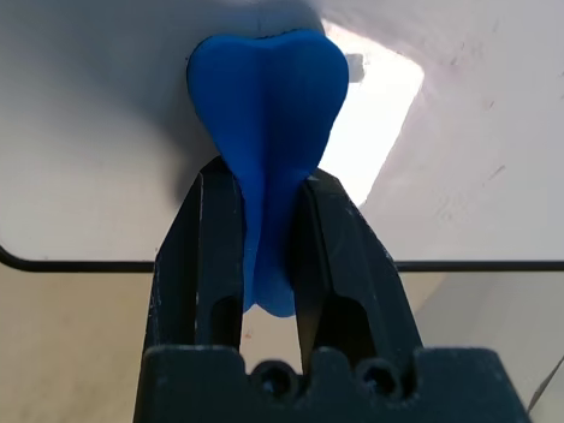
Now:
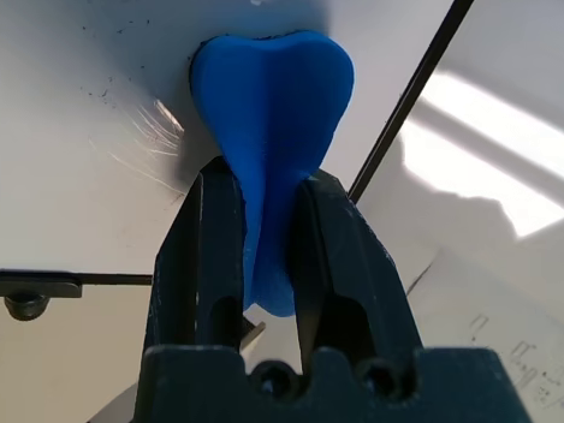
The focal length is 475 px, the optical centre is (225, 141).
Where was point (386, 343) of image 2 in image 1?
on the gripper
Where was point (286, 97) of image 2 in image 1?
moved
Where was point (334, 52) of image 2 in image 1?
on the gripper
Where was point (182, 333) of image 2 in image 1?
on the gripper
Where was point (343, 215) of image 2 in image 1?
on the gripper
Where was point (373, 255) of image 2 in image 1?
on the gripper
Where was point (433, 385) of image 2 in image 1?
on the gripper
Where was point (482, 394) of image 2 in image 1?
on the gripper
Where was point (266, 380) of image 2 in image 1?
on the gripper
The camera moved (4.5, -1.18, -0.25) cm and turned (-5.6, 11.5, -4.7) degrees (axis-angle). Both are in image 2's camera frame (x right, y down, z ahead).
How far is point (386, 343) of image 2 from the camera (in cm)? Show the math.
In image 1: it moves with the camera, so can't triangulate
Depth by eye ≈ 7.2 cm
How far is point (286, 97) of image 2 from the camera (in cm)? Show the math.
In image 1: it moved, so can't triangulate
Depth by eye ≈ 10.6 cm
